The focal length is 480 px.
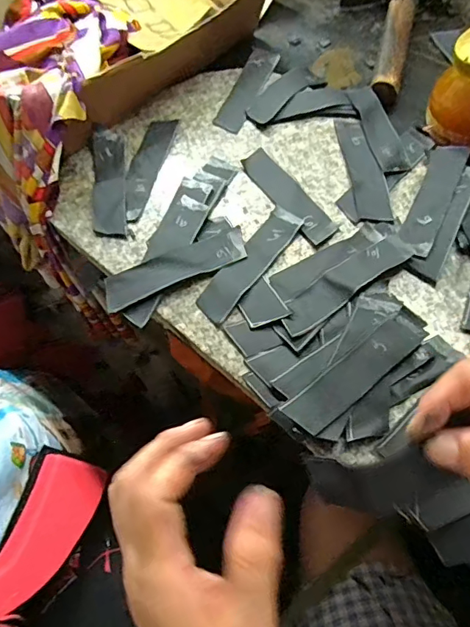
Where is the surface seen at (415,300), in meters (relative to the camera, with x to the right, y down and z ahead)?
(0.139, -0.009, 0.366)

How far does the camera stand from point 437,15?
56.9 centimetres

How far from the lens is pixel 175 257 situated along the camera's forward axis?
398 millimetres

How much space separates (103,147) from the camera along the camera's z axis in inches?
18.39

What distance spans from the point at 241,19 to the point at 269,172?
0.641ft

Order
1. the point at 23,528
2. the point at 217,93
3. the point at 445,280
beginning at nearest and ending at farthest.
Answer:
the point at 445,280 < the point at 23,528 < the point at 217,93

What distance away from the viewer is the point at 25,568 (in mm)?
397

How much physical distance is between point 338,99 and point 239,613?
1.466 ft

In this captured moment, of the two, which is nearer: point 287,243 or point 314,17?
point 287,243

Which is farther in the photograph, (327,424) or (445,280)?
(445,280)

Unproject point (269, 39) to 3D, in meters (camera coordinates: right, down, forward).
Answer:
(0.041, -0.308, 0.569)

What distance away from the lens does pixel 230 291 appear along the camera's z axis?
38.2cm

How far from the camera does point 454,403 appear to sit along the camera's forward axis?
21.1cm

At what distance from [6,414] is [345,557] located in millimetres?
379

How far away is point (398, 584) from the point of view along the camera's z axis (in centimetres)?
47.0

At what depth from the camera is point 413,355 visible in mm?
340

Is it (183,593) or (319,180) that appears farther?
(319,180)

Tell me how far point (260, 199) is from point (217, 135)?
89mm

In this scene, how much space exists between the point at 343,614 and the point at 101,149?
49.7 centimetres

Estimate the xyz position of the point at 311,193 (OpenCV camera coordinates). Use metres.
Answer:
(0.067, -0.104, 0.426)

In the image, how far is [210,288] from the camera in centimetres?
38.8

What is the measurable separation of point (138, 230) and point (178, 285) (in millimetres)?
69

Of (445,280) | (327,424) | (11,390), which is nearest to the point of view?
(327,424)
